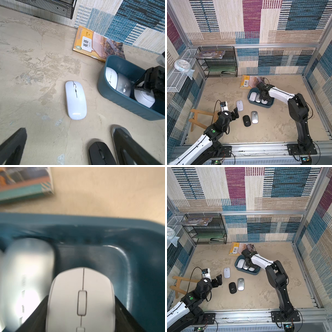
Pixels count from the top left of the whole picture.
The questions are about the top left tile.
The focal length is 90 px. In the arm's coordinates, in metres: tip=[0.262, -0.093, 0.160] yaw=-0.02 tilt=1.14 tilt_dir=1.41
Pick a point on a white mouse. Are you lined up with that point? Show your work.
White mouse: at (143, 98)
Going straight down, the gripper lands at: (53, 144)
Offset right in the image ≈ 0.262 m
Offset up in the image ≈ 0.112 m
Image right, in the arm's axes = (cos(yaw), sin(yaw)) = (cos(-0.02), sin(-0.02)) = (1.000, -0.020)
Image up, in the arm's axes = (-sin(yaw), cos(yaw)) = (0.020, 1.000)
Move = offset right · image right + offset up · image up = 0.262 · (1.000, -0.020) + 0.112 · (0.020, 1.000) = (0.264, 0.107) m
Target = tip + move = (0.262, -0.093) + (0.264, 0.107) = (0.526, 0.014) m
Distance to move = √(0.264² + 0.107²) = 0.285 m
Lined up (within 0.02 m)? 0.285 ≥ 0.02, so no
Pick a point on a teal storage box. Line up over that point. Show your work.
Teal storage box: at (122, 102)
Going straight down, the gripper lands at: (53, 144)
Offset right in the image ≈ 0.198 m
Offset up in the image ≈ 0.102 m
Image right, in the arm's axes = (cos(yaw), sin(yaw)) = (cos(-0.02), sin(-0.02)) = (1.000, -0.020)
Image up, in the arm's axes = (-sin(yaw), cos(yaw)) = (0.020, 1.000)
Move = offset right · image right + offset up · image up = 0.198 · (1.000, -0.020) + 0.102 · (0.020, 1.000) = (0.200, 0.098) m
Target = tip + move = (0.262, -0.093) + (0.200, 0.098) = (0.462, 0.005) m
Distance to move = √(0.200² + 0.098²) = 0.223 m
Lined up already (within 0.02 m)? 0.223 ≥ 0.02, so no
